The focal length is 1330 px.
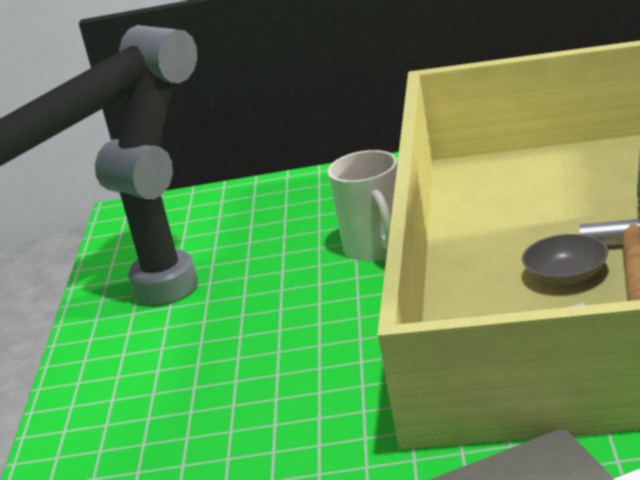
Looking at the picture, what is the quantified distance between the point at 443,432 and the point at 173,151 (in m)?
0.926

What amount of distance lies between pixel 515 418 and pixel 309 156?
0.897 m

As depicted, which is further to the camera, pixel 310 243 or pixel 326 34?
pixel 326 34

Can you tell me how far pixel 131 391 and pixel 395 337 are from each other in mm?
342

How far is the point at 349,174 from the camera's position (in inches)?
59.64

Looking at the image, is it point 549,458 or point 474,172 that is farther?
point 474,172

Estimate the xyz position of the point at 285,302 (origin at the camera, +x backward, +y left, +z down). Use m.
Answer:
(-1.442, 0.037, 0.068)

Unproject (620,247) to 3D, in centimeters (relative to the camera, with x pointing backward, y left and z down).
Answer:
(-140.9, -31.8, 0.8)

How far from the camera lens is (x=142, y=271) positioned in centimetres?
149.1

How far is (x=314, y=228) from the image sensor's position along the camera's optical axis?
1.585m

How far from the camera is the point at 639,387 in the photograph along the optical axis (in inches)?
44.11

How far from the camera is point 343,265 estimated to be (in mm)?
1491

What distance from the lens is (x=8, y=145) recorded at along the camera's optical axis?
1.384 metres

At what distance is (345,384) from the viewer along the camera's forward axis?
4.206ft

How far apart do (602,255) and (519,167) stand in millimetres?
278

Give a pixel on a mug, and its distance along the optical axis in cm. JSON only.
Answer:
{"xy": [364, 202], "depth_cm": 145.4}

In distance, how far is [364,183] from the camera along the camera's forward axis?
1.443 m

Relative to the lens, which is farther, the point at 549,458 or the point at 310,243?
the point at 310,243
